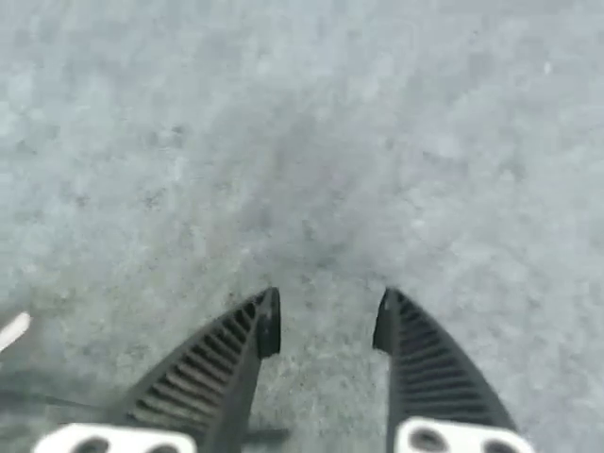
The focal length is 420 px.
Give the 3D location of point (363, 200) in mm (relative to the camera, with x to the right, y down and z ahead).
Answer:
(24, -12, 197)

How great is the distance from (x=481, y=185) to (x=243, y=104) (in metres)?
0.12

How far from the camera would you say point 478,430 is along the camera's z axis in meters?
0.07

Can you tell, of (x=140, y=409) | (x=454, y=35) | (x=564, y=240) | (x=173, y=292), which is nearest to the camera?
(x=140, y=409)

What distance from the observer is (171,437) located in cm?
7.3

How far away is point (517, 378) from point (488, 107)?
14.2cm

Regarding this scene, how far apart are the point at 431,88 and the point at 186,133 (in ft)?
0.43

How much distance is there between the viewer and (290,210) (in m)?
0.19

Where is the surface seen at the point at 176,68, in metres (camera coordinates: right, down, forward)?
(-0.063, -0.074, 0.200)

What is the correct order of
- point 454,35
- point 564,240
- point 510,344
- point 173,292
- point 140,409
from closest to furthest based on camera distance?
point 140,409 < point 173,292 < point 510,344 < point 564,240 < point 454,35

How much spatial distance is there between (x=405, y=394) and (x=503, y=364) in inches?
4.64

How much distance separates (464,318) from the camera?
0.19 m

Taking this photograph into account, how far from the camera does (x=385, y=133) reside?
0.21m

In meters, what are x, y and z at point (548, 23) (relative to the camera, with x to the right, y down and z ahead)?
(0.153, -0.131, 0.274)

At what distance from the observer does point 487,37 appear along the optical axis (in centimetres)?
25.6

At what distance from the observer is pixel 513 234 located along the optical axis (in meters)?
0.21

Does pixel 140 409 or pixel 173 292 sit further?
pixel 173 292

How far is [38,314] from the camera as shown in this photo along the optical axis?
151 mm

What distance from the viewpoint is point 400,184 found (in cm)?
20.4

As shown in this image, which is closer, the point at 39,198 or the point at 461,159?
the point at 39,198

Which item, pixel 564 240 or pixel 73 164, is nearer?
pixel 73 164

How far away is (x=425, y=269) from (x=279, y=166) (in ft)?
0.26

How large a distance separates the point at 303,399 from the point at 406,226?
8.8 cm
